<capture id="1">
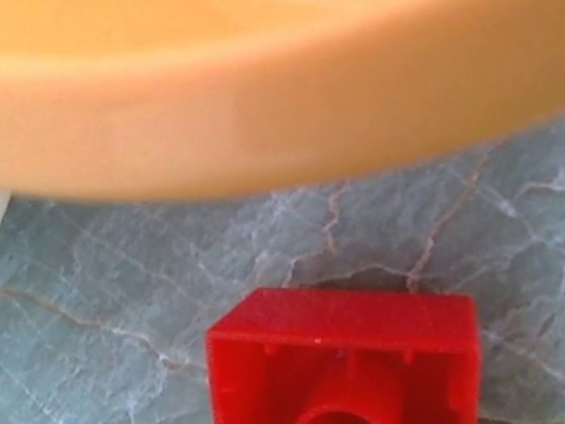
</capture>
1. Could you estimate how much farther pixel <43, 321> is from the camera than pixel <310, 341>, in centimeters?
4.0
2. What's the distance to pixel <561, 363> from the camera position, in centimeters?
8.3
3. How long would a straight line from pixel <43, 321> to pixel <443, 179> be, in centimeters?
7.4
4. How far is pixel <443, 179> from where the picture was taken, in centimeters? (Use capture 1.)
8.5
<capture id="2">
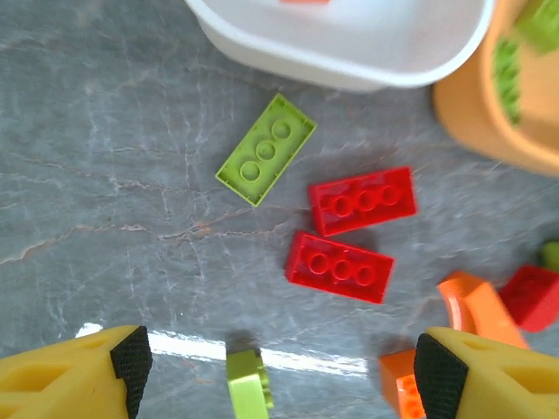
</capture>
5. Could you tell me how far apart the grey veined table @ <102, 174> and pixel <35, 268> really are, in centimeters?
6.9
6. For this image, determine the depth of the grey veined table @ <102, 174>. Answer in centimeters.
21.3
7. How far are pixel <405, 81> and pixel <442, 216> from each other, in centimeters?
12.1
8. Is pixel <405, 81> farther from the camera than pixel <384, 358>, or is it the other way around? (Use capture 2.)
pixel <384, 358>
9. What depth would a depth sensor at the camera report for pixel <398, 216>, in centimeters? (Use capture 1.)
8.8
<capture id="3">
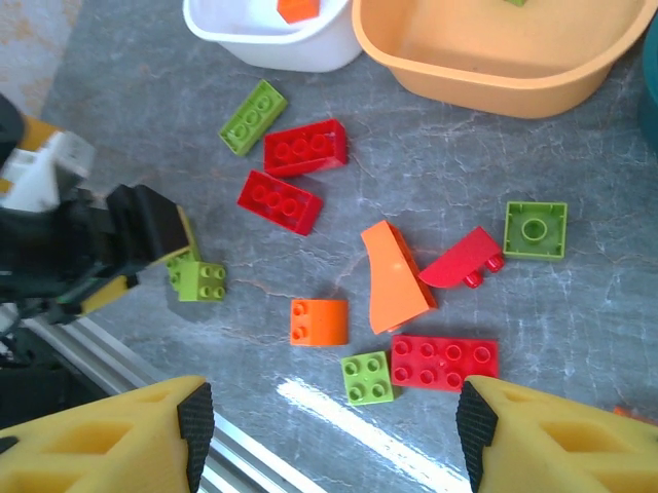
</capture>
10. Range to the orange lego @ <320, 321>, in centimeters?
27.7
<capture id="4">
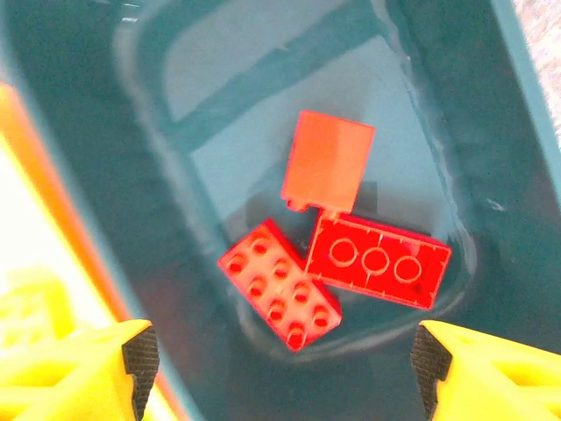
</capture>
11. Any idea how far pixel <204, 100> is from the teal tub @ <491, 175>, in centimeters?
14.2
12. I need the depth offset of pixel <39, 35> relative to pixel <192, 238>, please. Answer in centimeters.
-5.3
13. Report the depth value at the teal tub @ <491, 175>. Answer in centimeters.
14.3
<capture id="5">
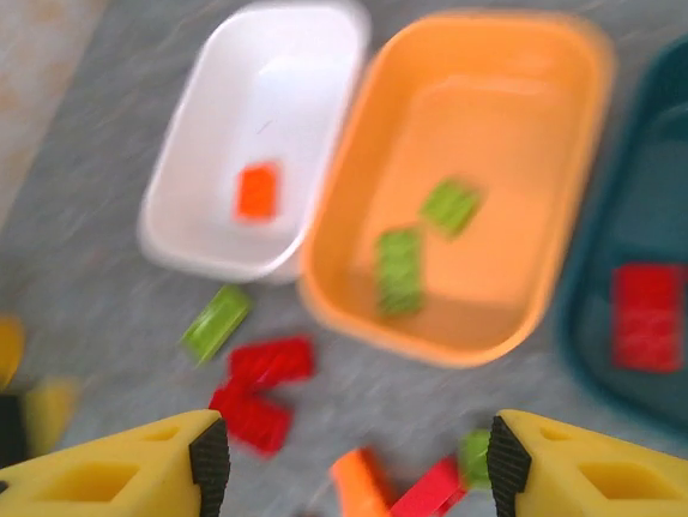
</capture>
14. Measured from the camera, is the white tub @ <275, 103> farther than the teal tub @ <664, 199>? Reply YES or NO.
YES
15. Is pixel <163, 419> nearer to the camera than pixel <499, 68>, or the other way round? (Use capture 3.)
pixel <163, 419>
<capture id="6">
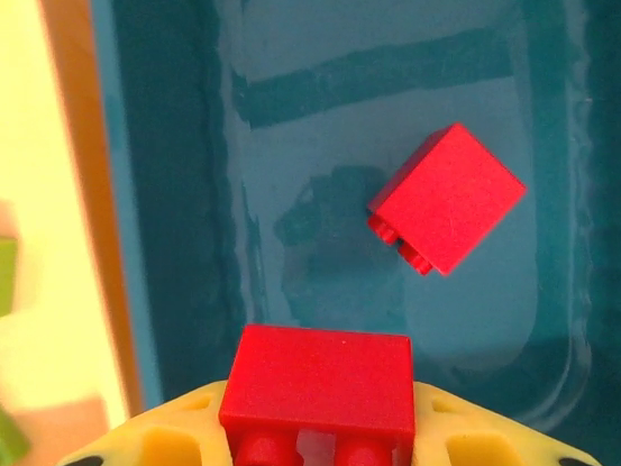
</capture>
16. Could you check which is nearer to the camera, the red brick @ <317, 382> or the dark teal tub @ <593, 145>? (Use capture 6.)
red brick
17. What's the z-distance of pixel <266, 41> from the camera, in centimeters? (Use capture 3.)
28.3
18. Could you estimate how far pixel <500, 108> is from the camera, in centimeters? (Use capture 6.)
16.4
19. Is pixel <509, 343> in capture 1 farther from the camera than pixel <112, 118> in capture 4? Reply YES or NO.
NO
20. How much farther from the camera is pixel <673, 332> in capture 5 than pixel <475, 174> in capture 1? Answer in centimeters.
18.8
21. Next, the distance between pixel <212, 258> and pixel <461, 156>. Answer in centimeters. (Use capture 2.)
19.0
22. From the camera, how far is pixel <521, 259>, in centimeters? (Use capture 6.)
16.8
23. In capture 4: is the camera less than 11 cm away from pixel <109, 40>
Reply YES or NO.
NO
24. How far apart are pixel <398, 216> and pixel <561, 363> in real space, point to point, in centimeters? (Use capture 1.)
3.2
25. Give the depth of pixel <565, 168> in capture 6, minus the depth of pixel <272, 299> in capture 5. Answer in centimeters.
-24.3
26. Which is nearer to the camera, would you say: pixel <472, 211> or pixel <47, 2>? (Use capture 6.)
pixel <472, 211>
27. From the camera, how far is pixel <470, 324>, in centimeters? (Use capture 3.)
25.8
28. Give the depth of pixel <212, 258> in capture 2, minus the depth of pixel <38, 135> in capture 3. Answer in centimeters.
-19.8
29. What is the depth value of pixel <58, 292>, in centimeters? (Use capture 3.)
25.2
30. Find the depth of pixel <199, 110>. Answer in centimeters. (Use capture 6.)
15.4
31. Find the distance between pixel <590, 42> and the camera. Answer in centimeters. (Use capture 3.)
25.1
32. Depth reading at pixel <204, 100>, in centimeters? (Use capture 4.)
18.1
